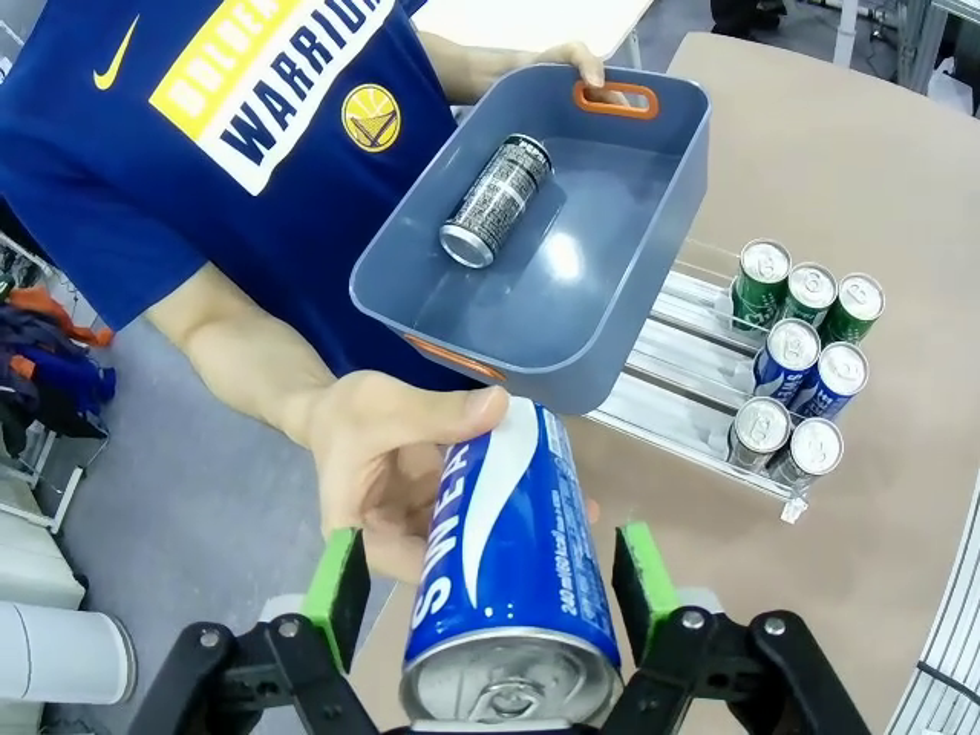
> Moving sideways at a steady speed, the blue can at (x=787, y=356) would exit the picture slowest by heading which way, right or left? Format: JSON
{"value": "left"}
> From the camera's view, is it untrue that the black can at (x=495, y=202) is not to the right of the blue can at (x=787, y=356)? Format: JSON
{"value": "no"}
